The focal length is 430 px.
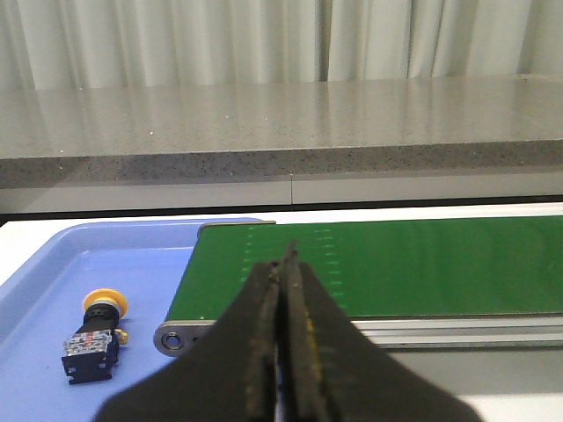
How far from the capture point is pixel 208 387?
6.2 centimetres

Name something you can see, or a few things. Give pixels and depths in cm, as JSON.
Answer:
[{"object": "blue tray", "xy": [53, 264], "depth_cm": 48.4}, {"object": "button", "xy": [95, 334], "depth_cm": 35.2}, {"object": "green belt", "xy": [396, 264], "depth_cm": 36.5}]

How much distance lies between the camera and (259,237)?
0.416 metres

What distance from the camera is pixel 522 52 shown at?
1122 millimetres

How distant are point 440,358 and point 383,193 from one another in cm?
30.9

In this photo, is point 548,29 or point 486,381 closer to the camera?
point 486,381

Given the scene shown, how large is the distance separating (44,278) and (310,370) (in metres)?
0.473

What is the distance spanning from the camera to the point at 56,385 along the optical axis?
343mm

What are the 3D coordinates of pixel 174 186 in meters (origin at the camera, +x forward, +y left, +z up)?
(0.627, 0.156, 0.007)

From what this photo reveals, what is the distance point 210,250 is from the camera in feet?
1.309

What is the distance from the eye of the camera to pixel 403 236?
0.408m

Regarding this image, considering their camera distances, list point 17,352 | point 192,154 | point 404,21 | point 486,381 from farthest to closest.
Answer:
point 404,21 → point 192,154 → point 17,352 → point 486,381

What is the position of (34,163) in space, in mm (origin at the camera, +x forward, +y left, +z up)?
(601, 342, 38)

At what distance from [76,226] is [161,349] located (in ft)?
0.950

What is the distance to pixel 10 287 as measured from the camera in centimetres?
41.5

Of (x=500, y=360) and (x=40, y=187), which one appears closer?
(x=500, y=360)

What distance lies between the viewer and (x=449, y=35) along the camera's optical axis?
111.2 centimetres

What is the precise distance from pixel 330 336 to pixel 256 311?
0.017 m
